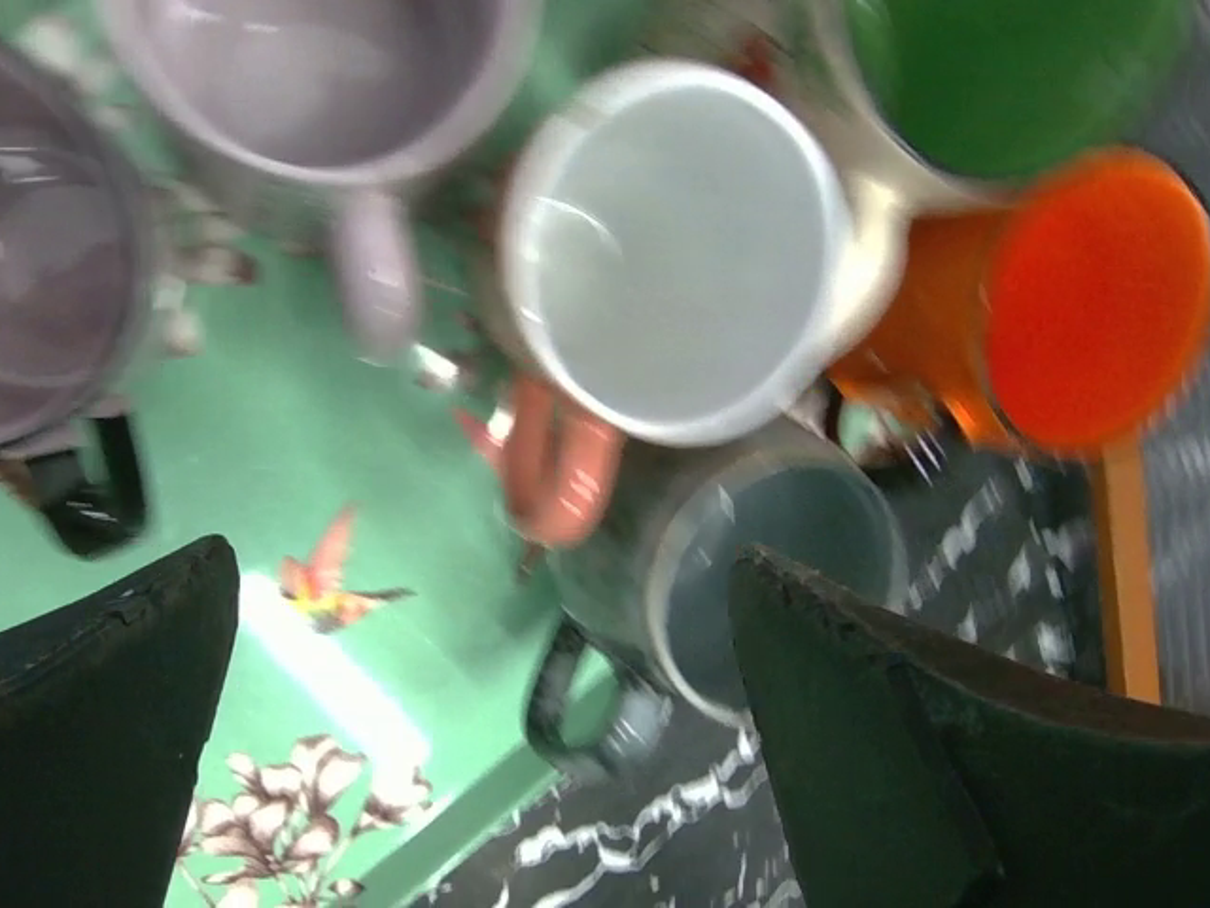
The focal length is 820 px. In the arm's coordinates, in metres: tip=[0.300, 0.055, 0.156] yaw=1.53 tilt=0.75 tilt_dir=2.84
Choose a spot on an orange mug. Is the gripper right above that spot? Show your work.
Orange mug: at (1040, 335)
Spot straight below the gripper: (391, 454)
Error right in the image ~ 0.179 m
Error up in the image ~ 0.041 m
Image right, in the arm's axes = (cos(yaw), sin(yaw)) = (cos(1.53), sin(1.53)) = (0.041, 0.999)
Image up, in the arm's axes = (-sin(yaw), cos(yaw)) = (-0.999, 0.041)
Move = error right * image right + error up * image up = 0.179 * (0.041, 0.999) + 0.041 * (-0.999, 0.041) = (-0.034, 0.181) m
New position = tip + move = (0.300, 0.055) + (-0.034, 0.181) = (0.266, 0.236) m
Length of the move = sqrt((-0.034)**2 + 0.181**2) = 0.184 m
Lined up (within 0.02 m)? 0.184 >= 0.02, so no
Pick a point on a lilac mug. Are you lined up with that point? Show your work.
Lilac mug: at (328, 99)
Spot straight below the gripper: (391, 454)
Error right in the image ~ -0.020 m
Error up in the image ~ 0.113 m
Image right, in the arm's axes = (cos(yaw), sin(yaw)) = (cos(1.53), sin(1.53)) = (0.041, 0.999)
Image up, in the arm's axes = (-sin(yaw), cos(yaw)) = (-0.999, 0.041)
Move = error right * image right + error up * image up = -0.020 * (0.041, 0.999) + 0.113 * (-0.999, 0.041) = (-0.114, -0.015) m
New position = tip + move = (0.300, 0.055) + (-0.114, -0.015) = (0.186, 0.040) m
Length of the move = sqrt((-0.114)**2 + (-0.015)**2) = 0.115 m
Lined up (within 0.02 m)? 0.115 >= 0.02, so no
